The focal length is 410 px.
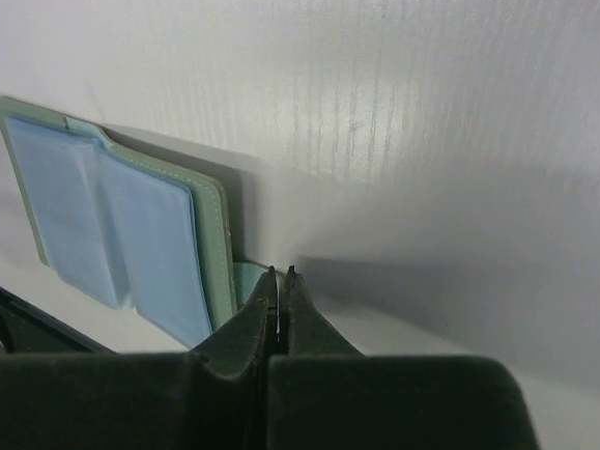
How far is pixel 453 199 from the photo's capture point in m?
0.113

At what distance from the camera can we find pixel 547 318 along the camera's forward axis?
11.5cm

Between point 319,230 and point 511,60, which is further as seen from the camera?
point 319,230

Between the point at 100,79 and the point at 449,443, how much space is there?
18.0 cm

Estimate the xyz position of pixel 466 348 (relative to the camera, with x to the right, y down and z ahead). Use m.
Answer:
(0.055, 0.041, 0.133)

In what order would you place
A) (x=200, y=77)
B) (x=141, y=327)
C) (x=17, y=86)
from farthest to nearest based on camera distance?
(x=141, y=327) → (x=17, y=86) → (x=200, y=77)

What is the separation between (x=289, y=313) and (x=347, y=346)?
0.025 metres

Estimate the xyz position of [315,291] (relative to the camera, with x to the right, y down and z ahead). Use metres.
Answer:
(0.006, 0.026, 0.156)

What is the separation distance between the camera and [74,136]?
17.8cm

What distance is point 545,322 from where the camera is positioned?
0.116m

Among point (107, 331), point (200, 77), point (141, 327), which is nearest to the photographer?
point (200, 77)

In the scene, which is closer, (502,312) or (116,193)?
(502,312)

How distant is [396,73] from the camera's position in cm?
10.6

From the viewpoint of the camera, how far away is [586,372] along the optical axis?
0.116 m

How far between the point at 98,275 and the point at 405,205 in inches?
6.55

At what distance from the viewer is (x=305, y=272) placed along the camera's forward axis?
154 millimetres

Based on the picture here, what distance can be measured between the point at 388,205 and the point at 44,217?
0.189m

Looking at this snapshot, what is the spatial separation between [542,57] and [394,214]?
0.180ft

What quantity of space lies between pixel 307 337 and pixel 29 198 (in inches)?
8.02

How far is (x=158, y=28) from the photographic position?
13.9cm

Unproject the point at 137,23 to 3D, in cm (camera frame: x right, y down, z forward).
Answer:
(-5.7, -7.1, 14.3)

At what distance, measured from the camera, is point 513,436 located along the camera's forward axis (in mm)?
30

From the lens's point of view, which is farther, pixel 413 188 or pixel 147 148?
pixel 147 148
